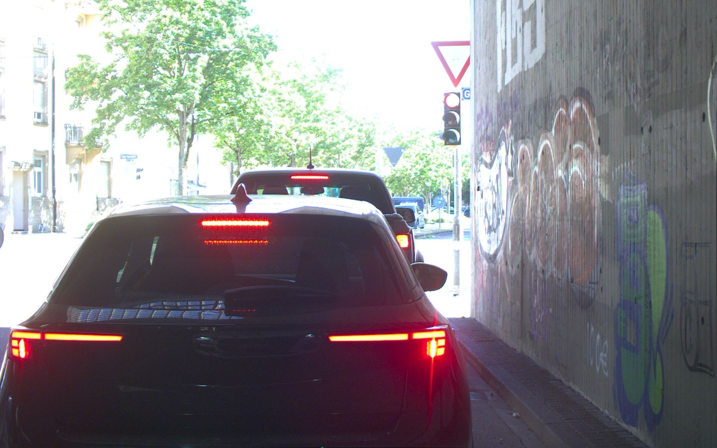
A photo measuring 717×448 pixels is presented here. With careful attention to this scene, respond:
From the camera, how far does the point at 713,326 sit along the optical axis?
631cm

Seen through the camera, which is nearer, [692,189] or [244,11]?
[692,189]

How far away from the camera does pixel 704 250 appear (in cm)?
638

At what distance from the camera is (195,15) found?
52946 mm

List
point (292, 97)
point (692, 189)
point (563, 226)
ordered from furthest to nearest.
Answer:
point (292, 97) > point (563, 226) > point (692, 189)

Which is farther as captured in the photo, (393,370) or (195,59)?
(195,59)

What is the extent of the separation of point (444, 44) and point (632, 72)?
13.9m

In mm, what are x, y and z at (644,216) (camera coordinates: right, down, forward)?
(1737, -18, 7701)

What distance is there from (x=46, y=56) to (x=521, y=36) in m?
48.9

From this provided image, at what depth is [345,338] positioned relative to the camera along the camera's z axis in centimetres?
438

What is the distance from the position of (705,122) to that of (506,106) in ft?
24.0

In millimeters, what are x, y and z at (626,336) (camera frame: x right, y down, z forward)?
(1727, 742, 8180)

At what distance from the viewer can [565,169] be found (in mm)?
10327

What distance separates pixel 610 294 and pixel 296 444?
15.5 ft

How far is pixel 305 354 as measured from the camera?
14.3ft

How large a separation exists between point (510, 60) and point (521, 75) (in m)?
0.82

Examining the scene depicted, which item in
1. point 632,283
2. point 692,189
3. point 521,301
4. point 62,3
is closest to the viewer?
point 692,189

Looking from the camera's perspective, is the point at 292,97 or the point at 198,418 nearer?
the point at 198,418

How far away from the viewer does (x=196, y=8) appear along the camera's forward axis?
5529cm

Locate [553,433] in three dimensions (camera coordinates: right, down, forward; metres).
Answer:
(1.26, 1.36, 8.18)

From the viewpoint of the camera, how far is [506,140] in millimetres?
13728

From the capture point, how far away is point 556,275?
10.8 meters

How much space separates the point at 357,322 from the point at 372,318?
86mm
